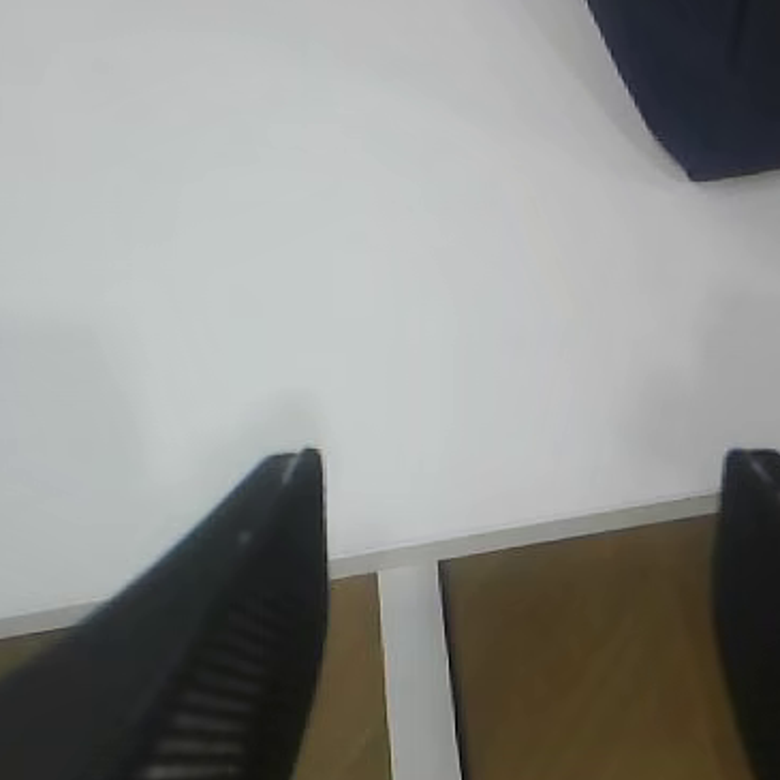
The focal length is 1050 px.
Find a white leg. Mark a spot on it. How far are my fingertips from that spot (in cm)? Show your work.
Where the fingertips would meet: at (522, 526), depth: about 12.0 cm
White leg: at (424, 744), depth: about 50.2 cm
Forward = object depth - fingertip depth = 50.2 - 12.0 = 38.2 cm
Right of the fingertips: about -3.9 cm
Down from the fingertips: about 20.3 cm
Distance = sqrt(forward^2 + right^2 + down^2) = sqrt(38.2^2 + (-3.9)^2 + 20.3^2) = 43.4 cm
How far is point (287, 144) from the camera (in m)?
0.49
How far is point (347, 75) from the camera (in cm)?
51.4
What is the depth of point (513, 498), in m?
0.38
